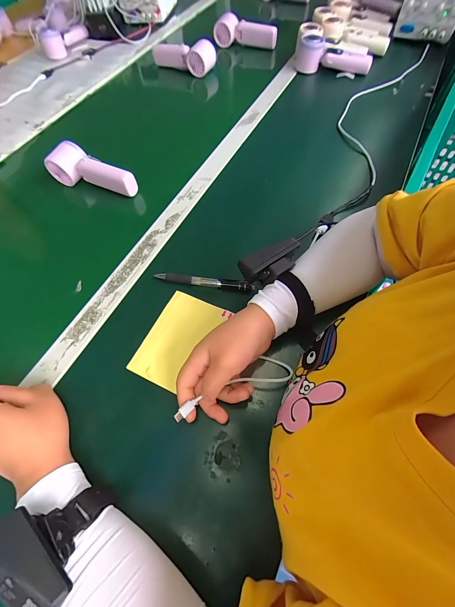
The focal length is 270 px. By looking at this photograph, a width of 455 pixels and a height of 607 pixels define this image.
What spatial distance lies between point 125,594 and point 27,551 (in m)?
0.08

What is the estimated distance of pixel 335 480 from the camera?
174mm

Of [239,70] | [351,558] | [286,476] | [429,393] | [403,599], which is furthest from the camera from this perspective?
[239,70]

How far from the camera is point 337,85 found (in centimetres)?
61.4

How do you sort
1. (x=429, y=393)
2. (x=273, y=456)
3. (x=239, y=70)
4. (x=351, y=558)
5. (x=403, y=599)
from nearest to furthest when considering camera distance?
(x=403, y=599)
(x=351, y=558)
(x=429, y=393)
(x=273, y=456)
(x=239, y=70)

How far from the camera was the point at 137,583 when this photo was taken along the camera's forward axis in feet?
0.66

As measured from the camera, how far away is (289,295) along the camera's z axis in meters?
0.29

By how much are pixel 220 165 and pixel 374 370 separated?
0.43 meters

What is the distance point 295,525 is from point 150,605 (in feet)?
0.40

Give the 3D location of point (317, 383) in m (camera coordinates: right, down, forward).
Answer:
(0.082, 0.073, 0.248)

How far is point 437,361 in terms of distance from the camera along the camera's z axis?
18.2 cm

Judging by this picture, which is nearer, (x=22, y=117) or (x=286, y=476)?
(x=286, y=476)

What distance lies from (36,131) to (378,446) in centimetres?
83.4

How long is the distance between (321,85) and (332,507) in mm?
783

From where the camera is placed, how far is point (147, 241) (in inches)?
16.76

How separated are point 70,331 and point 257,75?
2.789ft

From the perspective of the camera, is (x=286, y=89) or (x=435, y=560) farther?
(x=286, y=89)

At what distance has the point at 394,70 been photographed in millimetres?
643

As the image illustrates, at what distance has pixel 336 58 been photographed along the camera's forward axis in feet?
1.97

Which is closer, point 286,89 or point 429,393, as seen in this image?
point 429,393

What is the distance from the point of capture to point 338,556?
0.15 m

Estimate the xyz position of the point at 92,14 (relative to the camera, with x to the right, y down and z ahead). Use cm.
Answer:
(-39.4, -84.4, 79.4)

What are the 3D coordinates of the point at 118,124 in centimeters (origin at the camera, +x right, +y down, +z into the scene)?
(-28.5, -47.0, 71.3)
